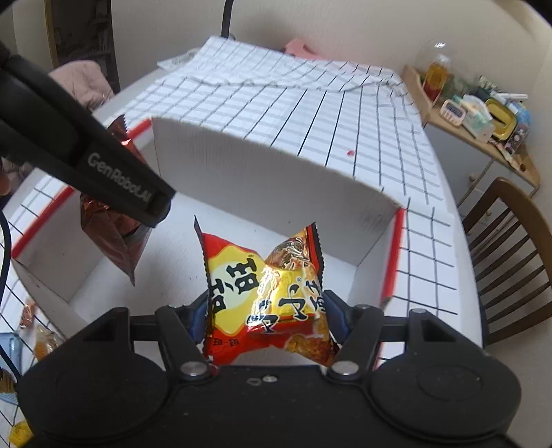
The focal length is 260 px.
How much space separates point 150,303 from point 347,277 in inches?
8.56

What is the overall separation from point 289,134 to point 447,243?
0.329 metres

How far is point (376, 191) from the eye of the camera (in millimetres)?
212

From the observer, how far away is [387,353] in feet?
0.765

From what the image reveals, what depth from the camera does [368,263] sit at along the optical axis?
0.245m

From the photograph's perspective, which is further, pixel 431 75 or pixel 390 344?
pixel 431 75

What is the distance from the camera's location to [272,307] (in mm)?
115

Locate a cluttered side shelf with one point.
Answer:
(483,121)

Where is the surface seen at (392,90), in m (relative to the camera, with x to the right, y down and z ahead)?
(0.357, -0.428, 0.608)

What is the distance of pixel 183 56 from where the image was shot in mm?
661

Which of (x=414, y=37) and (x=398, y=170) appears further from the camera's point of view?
(x=414, y=37)

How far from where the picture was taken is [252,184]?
0.267m

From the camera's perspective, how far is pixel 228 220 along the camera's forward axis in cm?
30.9

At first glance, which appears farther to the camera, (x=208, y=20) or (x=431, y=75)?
(x=208, y=20)

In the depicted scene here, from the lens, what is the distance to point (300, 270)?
0.134m

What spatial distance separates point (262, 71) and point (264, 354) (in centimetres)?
69.1

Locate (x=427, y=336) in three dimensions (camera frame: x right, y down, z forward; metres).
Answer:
(0.056, 0.037, 0.075)

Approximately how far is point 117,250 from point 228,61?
720 mm
